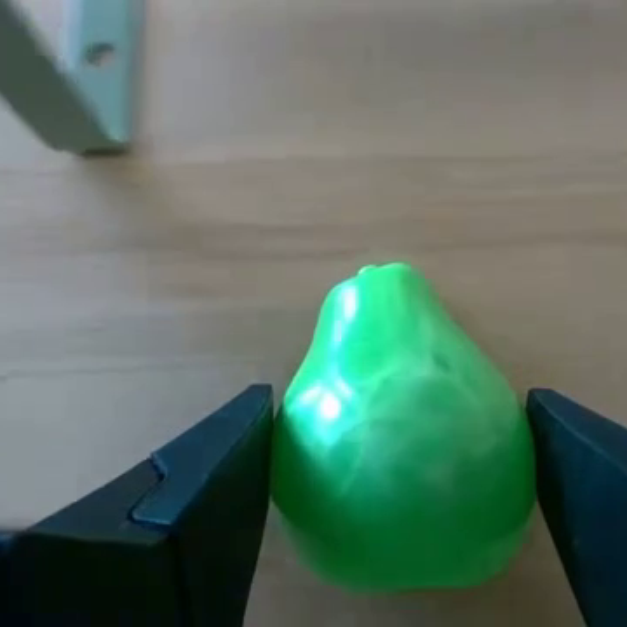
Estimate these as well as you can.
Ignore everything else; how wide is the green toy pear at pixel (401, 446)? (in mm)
42 mm

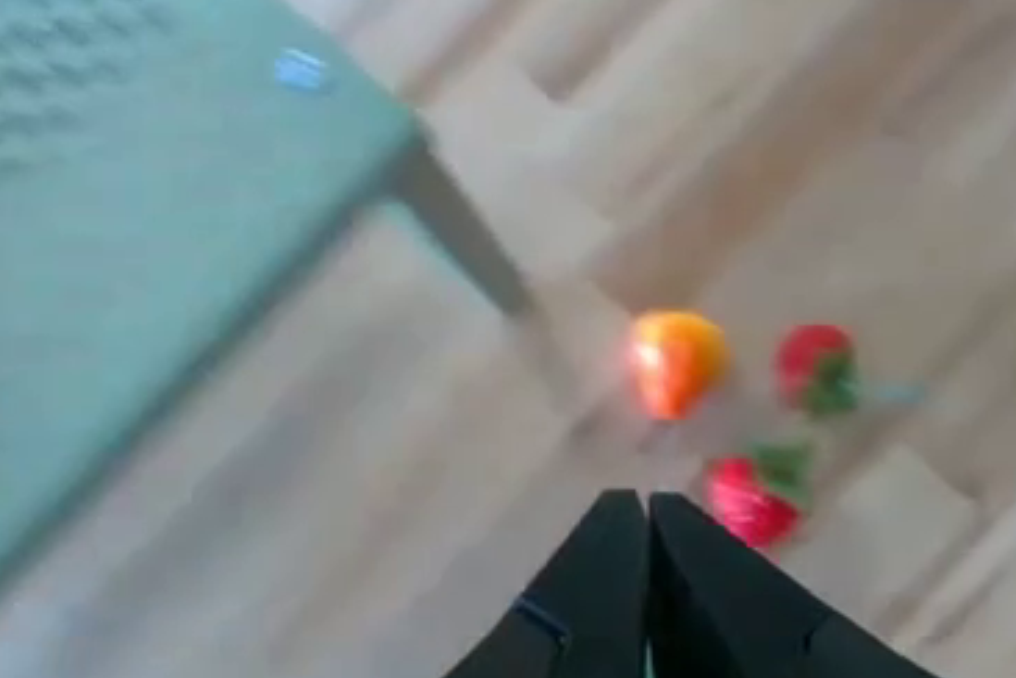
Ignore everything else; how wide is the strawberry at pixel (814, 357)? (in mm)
26 mm

